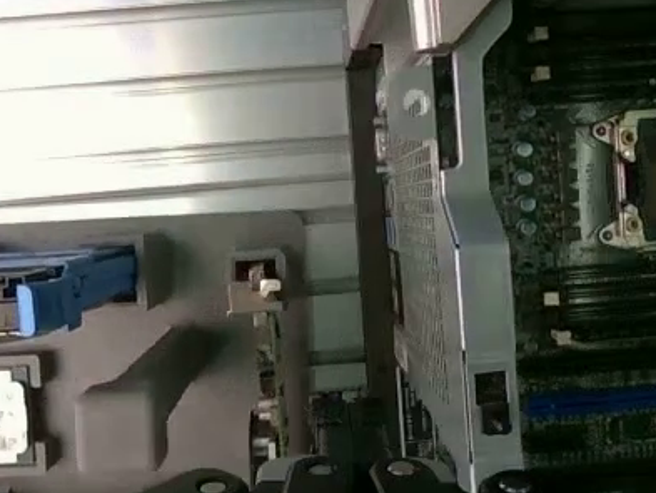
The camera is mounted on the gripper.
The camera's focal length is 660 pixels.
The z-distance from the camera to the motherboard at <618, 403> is 36 centimetres.
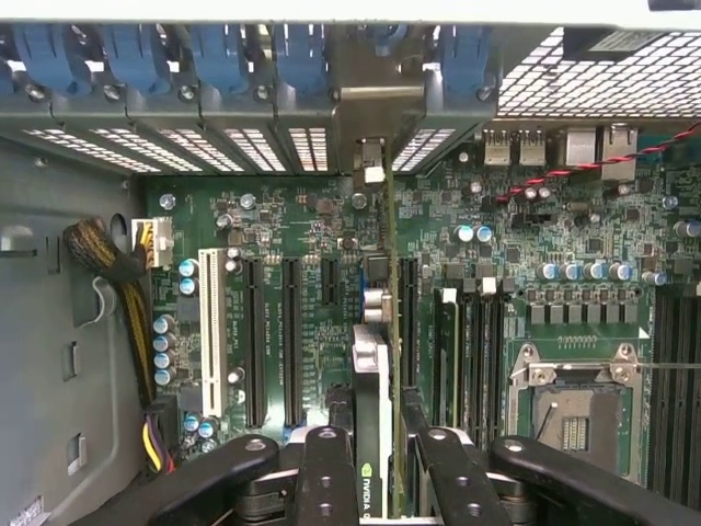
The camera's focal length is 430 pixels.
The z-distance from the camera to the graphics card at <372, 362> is 13 centimetres.
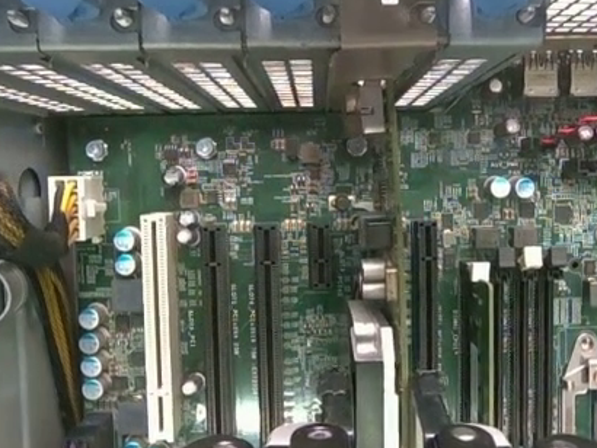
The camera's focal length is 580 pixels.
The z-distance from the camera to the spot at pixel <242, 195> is 23 centimetres.
